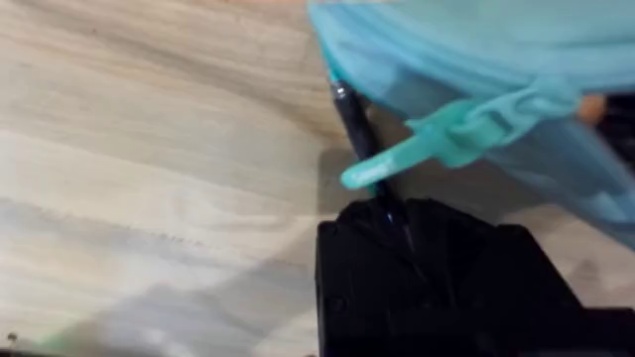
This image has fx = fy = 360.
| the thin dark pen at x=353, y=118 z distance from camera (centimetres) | 17.7 |
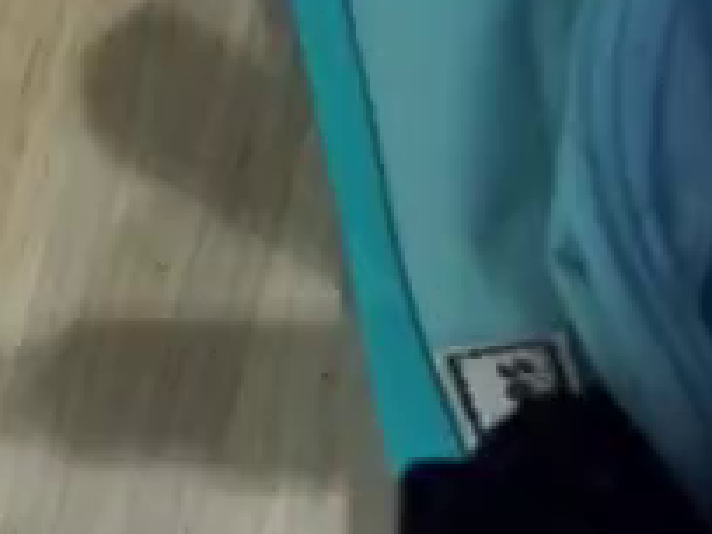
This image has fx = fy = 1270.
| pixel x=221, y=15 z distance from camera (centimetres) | 27.5 |
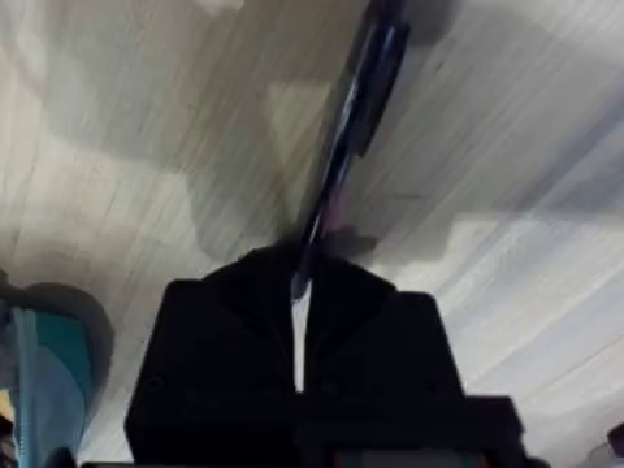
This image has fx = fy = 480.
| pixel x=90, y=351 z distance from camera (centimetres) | 24.7 |
